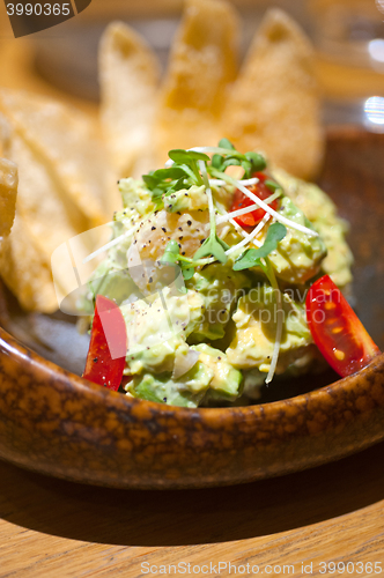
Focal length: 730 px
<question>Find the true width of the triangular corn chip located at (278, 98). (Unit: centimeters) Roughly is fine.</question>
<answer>4 centimeters</answer>
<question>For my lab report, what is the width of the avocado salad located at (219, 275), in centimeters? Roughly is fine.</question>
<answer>8 centimeters</answer>
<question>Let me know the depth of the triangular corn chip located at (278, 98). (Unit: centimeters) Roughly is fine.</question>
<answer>31 centimeters</answer>
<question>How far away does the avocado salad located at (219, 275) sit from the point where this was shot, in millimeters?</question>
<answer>209 millimeters</answer>
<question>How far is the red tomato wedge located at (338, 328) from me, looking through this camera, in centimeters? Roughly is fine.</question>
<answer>21 centimeters</answer>
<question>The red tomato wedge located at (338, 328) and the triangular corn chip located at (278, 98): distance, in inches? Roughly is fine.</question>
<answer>5 inches</answer>
